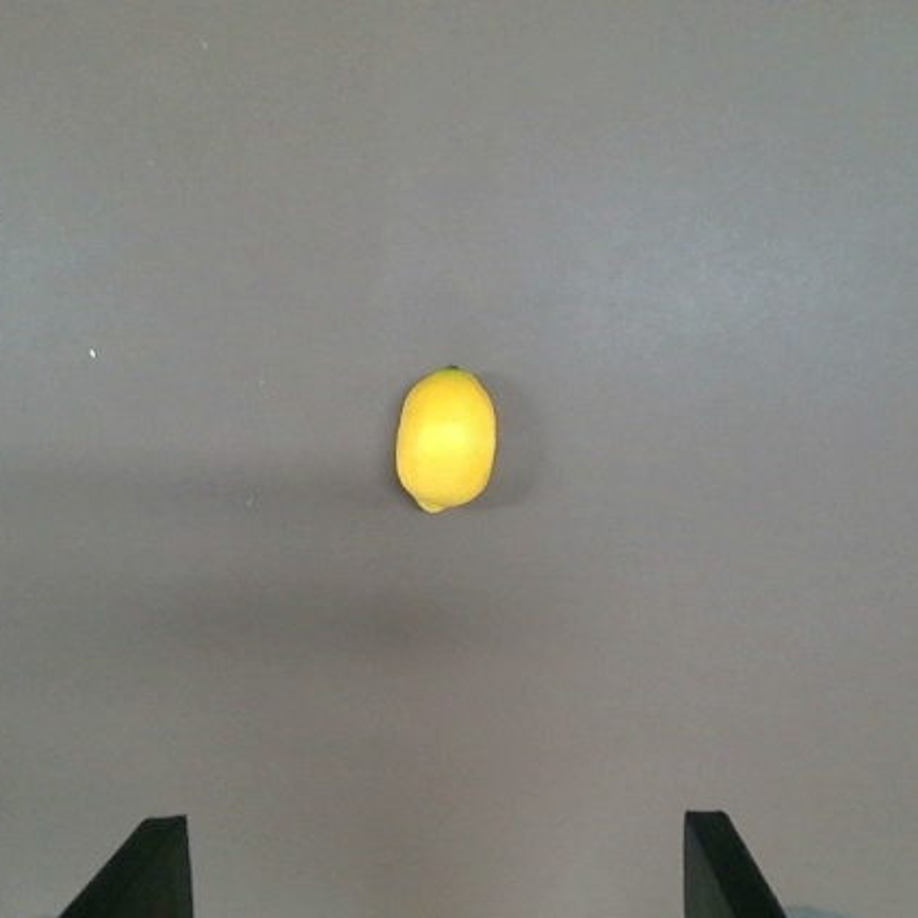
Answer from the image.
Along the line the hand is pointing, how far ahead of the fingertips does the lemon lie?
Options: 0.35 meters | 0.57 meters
0.35 meters
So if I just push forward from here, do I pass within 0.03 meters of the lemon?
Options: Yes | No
No
